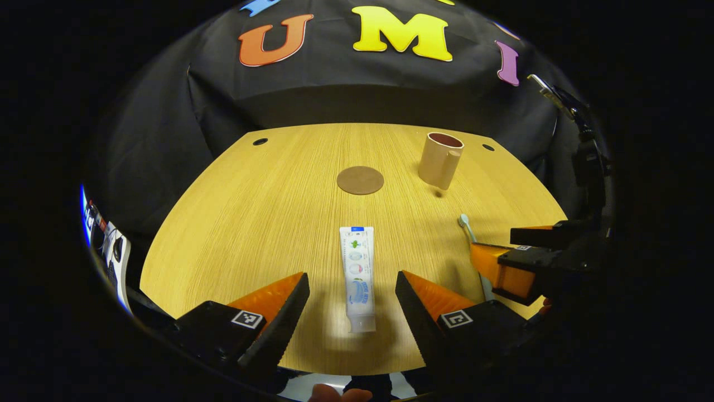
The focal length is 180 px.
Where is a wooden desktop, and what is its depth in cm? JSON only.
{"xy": [268, 223], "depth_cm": 23.7}
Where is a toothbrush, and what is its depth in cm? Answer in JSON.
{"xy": [467, 226], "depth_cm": 22.4}
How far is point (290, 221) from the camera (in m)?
0.242
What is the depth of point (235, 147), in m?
0.440
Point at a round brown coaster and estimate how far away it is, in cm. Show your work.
Pixel: (360, 180)
Edges: (336, 180), (384, 180)
Size in the image = 384 - 336 = 48 px
Physical size ≈ 8.4 cm
Distance = focal length × physical size / size in the image = 180 × 8.4 / 48 = 31.5 cm
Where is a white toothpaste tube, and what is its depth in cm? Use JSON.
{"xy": [357, 276], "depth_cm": 16.7}
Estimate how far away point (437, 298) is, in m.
0.093
